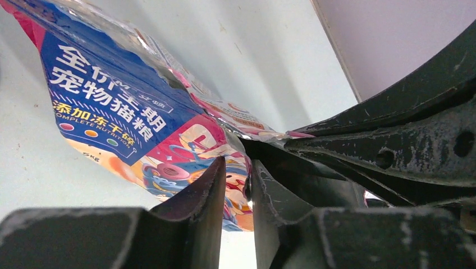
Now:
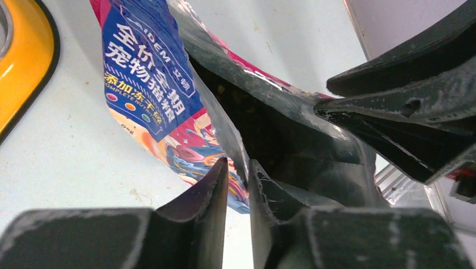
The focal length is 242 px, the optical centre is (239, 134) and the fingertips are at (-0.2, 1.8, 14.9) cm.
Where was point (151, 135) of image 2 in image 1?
[121, 159]
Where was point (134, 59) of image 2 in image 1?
[88, 82]
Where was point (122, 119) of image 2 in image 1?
[83, 148]
